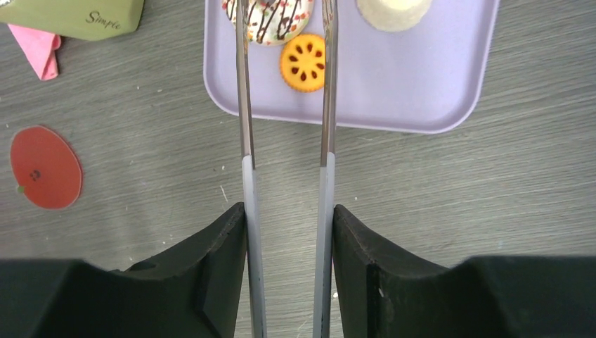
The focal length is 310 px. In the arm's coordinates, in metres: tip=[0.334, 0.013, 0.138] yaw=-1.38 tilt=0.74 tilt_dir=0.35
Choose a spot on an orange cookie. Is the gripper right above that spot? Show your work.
Orange cookie: pixel (303, 64)
Going straight down, the gripper lands at: (311, 172)
Offset right in the picture ≈ -0.005 m
Offset up in the picture ≈ 0.091 m
Picture right, in the arm's axes = (cos(yaw), sin(yaw)) = (cos(-1.38), sin(-1.38)) = (0.190, -0.982)
Picture up, in the arm's axes = (-sin(yaw), cos(yaw)) = (0.982, 0.190)
Move = offset right × picture right + offset up × picture up = -0.005 × (0.190, -0.982) + 0.091 × (0.982, 0.190) = (0.088, 0.022) m
New position = tip + move = (0.334, 0.013) + (0.088, 0.022) = (0.422, 0.035) m
Distance to move = √(0.088² + 0.022²) = 0.091 m
Lined up (within 0.02 m)? 0.091 ≥ 0.02, so no
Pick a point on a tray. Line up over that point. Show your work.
Tray: pixel (422, 92)
Going straight down, the gripper lands at: (311, 172)
Offset right in the picture ≈ 0.090 m
Offset up in the picture ≈ 0.068 m
Picture right, in the arm's axes = (cos(yaw), sin(yaw)) = (cos(-1.38), sin(-1.38)) = (0.190, -0.982)
Picture up, in the arm's axes = (-sin(yaw), cos(yaw)) = (0.982, 0.190)
Move = offset right × picture right + offset up × picture up = 0.090 × (0.190, -0.982) + 0.068 × (0.982, 0.190) = (0.084, -0.075) m
New position = tip + move = (0.334, 0.013) + (0.084, -0.075) = (0.418, -0.062) m
Distance to move = √(0.084² + (-0.075)²) = 0.113 m
Lined up before moving (within 0.02 m)? 0.113 ≥ 0.02, so no
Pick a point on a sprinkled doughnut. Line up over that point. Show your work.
Sprinkled doughnut: pixel (271, 20)
Going straight down, the gripper lands at: (311, 172)
Offset right in the picture ≈ -0.028 m
Offset up in the picture ≈ 0.119 m
Picture right, in the arm's axes = (cos(yaw), sin(yaw)) = (cos(-1.38), sin(-1.38)) = (0.190, -0.982)
Picture up, in the arm's axes = (-sin(yaw), cos(yaw)) = (0.982, 0.190)
Move = offset right × picture right + offset up × picture up = -0.028 × (0.190, -0.982) + 0.119 × (0.982, 0.190) = (0.112, 0.050) m
New position = tip + move = (0.334, 0.013) + (0.112, 0.050) = (0.446, 0.063) m
Distance to move = √(0.112² + 0.050²) = 0.123 m
Lined up before moving (within 0.02 m)? 0.123 ≥ 0.02, so no
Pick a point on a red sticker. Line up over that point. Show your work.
Red sticker: pixel (44, 167)
Going straight down, the gripper lands at: (311, 172)
Offset right in the picture ≈ -0.275 m
Offset up in the picture ≈ 0.000 m
Picture right, in the arm's axes = (cos(yaw), sin(yaw)) = (cos(-1.38), sin(-1.38)) = (0.190, -0.982)
Picture up, in the arm's axes = (-sin(yaw), cos(yaw)) = (0.982, 0.190)
Move = offset right × picture right + offset up × picture up = -0.275 × (0.190, -0.982) + 0.000 × (0.982, 0.190) = (-0.052, 0.270) m
New position = tip + move = (0.334, 0.013) + (-0.052, 0.270) = (0.282, 0.283) m
Distance to move = √((-0.052)² + 0.270²) = 0.275 m
Lined up before moving (within 0.02 m)? 0.275 ≥ 0.02, so no
